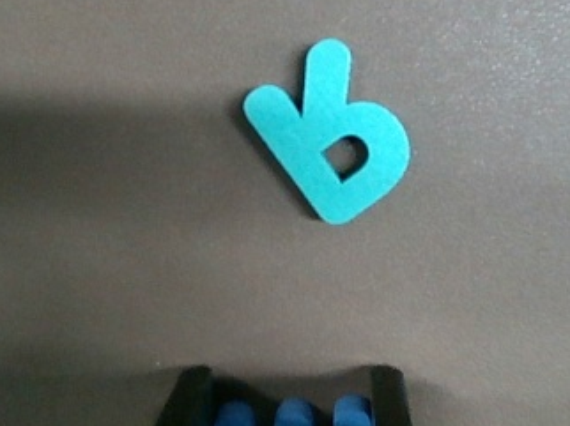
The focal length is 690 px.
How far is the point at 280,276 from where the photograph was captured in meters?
0.16

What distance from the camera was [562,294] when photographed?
154mm

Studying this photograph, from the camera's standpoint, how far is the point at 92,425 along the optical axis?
16.5cm

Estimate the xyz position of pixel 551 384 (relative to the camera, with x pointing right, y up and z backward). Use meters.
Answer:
(0.062, -0.040, -0.157)

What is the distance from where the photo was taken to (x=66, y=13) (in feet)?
0.49

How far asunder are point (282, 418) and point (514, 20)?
0.10m

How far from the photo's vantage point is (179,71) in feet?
0.49

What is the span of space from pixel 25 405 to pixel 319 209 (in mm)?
82

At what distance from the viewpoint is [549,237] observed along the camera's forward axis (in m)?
0.15

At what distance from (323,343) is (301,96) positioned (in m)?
0.06

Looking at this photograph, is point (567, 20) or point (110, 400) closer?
point (567, 20)

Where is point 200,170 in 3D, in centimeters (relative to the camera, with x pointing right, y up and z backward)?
(-1.8, 1.0, -15.3)

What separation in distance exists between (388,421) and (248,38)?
0.08m

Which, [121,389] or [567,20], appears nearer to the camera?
[567,20]

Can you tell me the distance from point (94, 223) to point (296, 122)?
0.05 metres

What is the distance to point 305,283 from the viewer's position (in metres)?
0.16

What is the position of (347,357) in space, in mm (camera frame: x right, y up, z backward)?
(15, -33, -159)

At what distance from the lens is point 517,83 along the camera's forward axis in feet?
0.48

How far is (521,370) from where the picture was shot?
0.16m

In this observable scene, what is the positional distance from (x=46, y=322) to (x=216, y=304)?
0.127ft
